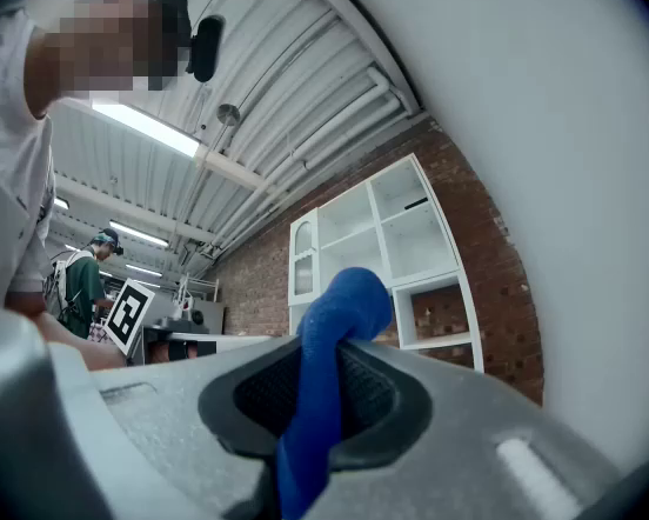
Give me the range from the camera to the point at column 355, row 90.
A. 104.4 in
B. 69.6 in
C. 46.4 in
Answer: C
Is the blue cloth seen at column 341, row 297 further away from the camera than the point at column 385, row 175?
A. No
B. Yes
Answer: A
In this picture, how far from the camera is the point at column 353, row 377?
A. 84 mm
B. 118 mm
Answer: A
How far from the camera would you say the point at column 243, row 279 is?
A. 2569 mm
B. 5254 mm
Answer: A
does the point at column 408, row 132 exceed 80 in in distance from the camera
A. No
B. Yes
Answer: A
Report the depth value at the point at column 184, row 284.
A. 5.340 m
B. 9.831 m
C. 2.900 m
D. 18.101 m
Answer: C
